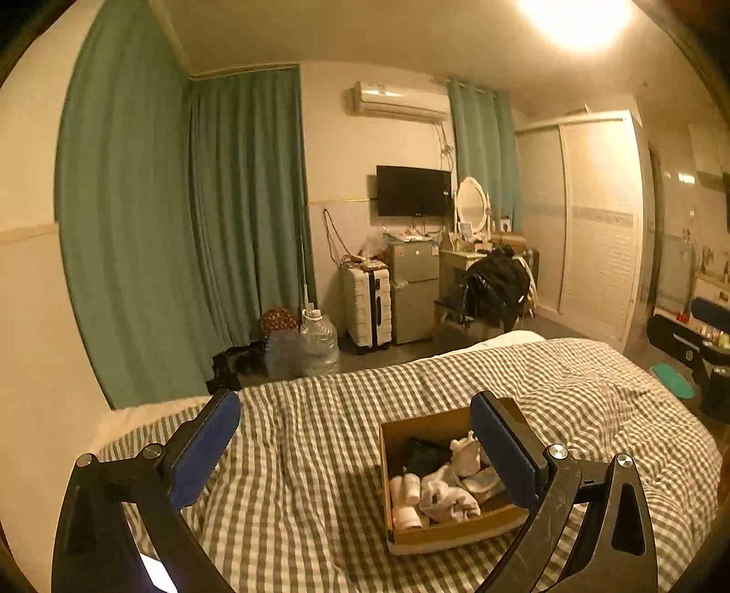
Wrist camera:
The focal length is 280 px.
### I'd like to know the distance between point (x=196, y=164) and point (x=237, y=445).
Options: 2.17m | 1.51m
2.17m

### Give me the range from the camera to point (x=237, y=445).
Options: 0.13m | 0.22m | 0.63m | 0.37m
0.37m

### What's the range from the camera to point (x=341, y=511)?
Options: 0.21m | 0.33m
0.33m

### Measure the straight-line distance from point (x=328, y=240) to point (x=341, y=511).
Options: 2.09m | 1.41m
2.09m

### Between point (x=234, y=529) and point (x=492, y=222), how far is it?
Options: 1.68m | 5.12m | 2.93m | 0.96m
2.93m

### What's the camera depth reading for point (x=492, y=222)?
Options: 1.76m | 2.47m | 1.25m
2.47m

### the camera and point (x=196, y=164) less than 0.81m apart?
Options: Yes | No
No

